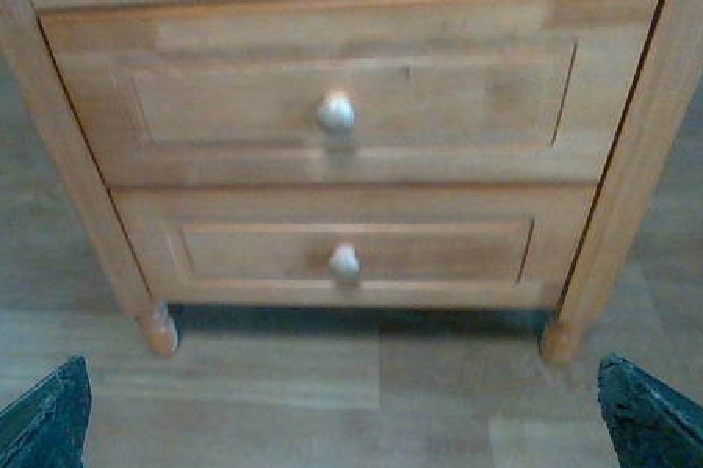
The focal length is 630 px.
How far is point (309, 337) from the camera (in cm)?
69.0
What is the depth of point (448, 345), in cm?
66.2
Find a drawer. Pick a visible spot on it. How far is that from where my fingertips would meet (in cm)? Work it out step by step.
Where the fingertips would meet: pixel (331, 372), depth ≈ 10.0 cm
Drawer: pixel (418, 244), depth ≈ 51.2 cm
Forward = object depth - fingertip depth = 51.2 - 10.0 = 41.2 cm
Right of the fingertips ≈ 10.4 cm
Down from the fingertips ≈ -1.3 cm
Distance = √(forward² + right² + down²) = √(41.2² + 10.4² + (-1.3)²) = 42.5 cm
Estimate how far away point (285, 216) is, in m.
0.50
